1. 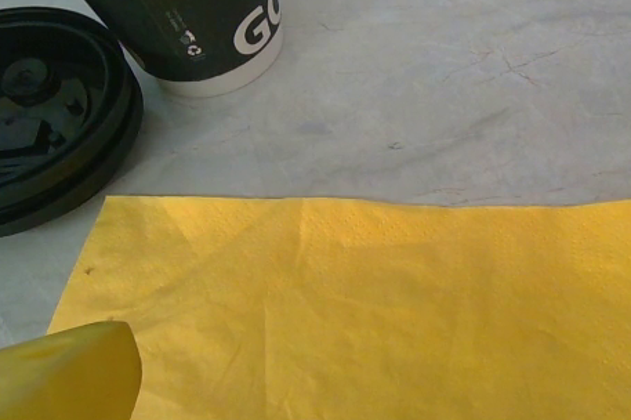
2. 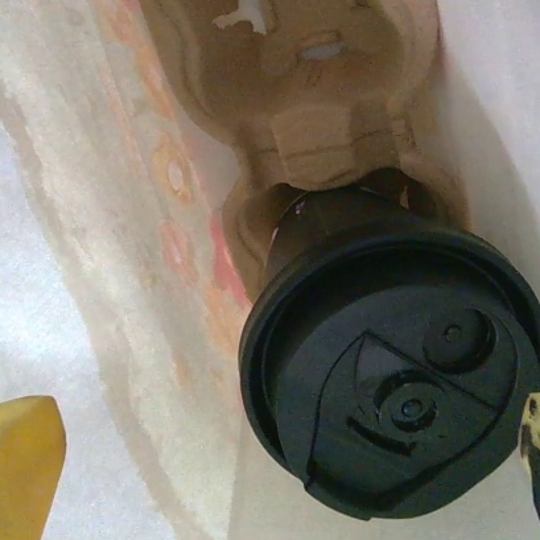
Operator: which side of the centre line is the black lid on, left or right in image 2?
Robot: right
